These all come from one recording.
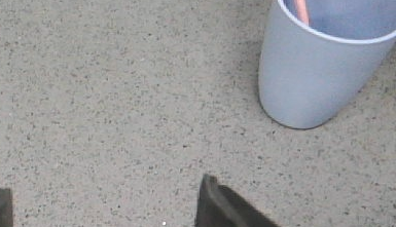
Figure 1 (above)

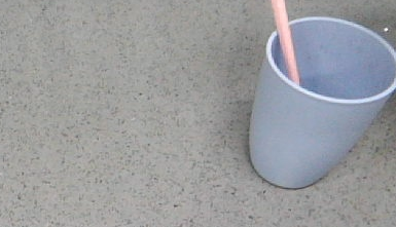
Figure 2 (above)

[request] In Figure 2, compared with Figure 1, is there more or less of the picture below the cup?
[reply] less
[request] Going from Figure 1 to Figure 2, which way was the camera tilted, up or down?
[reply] up
